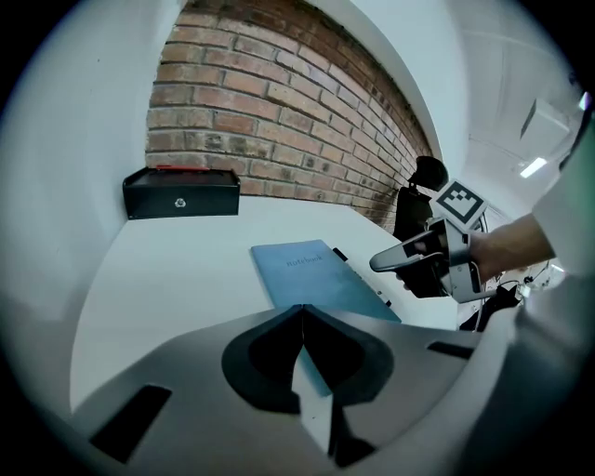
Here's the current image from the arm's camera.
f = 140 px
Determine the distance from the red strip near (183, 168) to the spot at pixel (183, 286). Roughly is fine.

32 centimetres.

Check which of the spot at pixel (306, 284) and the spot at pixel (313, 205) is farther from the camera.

The spot at pixel (313, 205).

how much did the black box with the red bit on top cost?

can't tell from the photo

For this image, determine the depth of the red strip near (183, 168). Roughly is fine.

28 centimetres.

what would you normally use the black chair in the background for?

it's for sitting on.

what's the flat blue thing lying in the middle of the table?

a notebook

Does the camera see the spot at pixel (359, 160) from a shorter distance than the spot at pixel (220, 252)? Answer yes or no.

No.

